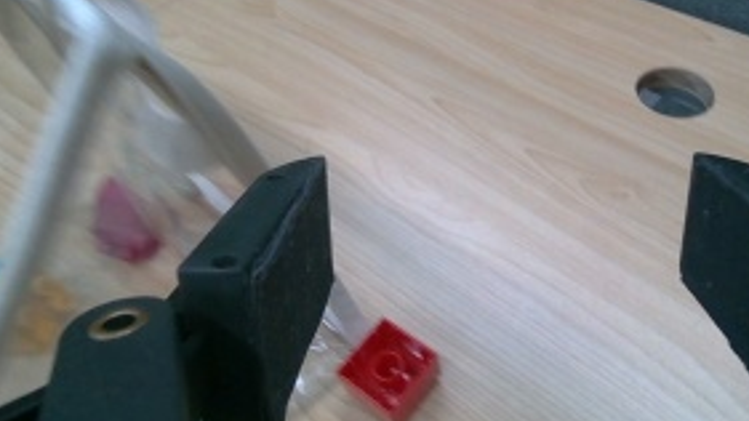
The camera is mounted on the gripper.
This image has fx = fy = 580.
- Set the gripper width for the red block at (387, 366): how wide is it? Give it in centimetres.
- about 3.5 cm
